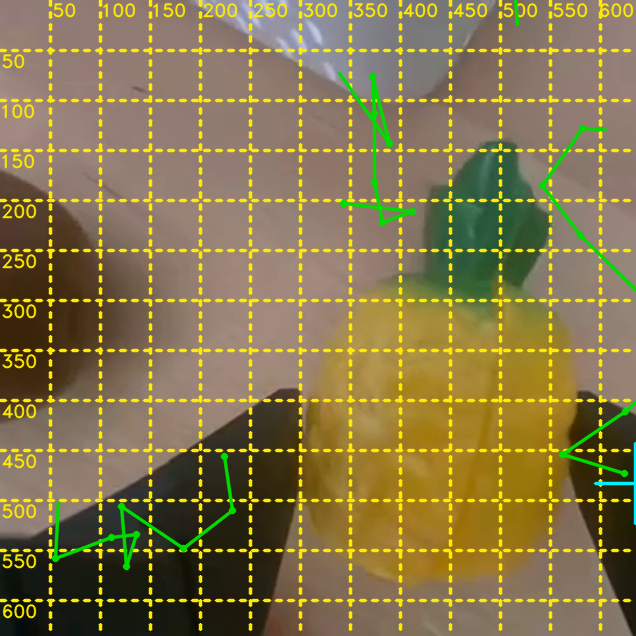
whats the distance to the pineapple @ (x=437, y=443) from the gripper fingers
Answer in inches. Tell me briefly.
0.7 inches, roughly.
